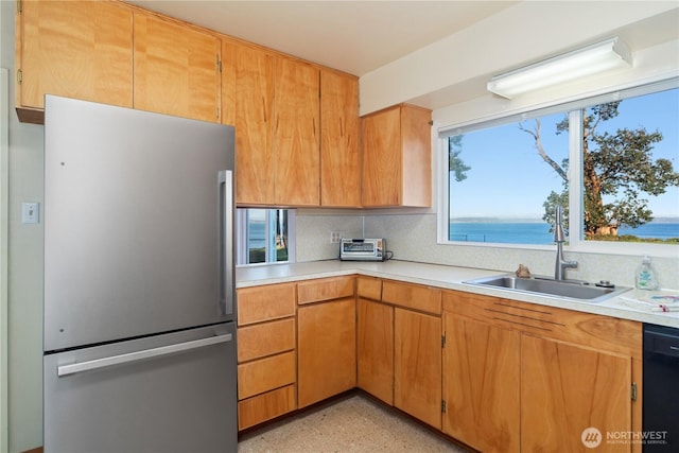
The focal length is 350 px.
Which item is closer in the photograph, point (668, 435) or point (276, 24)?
point (668, 435)

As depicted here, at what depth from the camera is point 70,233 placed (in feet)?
4.80

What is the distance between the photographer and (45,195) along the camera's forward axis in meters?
1.43

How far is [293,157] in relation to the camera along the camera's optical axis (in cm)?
258

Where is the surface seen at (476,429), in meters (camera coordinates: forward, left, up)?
(1.85, -0.72, -1.06)

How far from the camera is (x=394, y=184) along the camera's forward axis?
8.82ft

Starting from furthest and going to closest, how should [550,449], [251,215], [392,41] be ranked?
1. [251,215]
2. [392,41]
3. [550,449]

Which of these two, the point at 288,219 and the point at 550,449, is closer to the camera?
the point at 550,449

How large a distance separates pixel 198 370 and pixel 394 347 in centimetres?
118

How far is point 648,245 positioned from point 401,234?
5.41 feet

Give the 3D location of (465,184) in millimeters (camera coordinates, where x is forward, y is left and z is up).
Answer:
(2758, -984, 332)

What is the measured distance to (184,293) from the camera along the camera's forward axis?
171 cm

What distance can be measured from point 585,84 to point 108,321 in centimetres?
271

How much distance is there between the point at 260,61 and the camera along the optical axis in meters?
2.41

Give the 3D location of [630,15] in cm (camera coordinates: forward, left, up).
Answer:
(156, -129, 93)

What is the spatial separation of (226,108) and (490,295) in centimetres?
191

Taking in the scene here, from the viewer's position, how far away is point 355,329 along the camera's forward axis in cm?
255

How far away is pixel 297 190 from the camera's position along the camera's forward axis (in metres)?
2.60

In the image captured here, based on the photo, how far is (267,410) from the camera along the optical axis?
215 cm

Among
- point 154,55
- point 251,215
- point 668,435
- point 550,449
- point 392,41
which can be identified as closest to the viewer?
point 668,435

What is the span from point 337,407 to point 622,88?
2.56 m

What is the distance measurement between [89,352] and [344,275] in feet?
4.92

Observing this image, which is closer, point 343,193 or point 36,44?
point 36,44
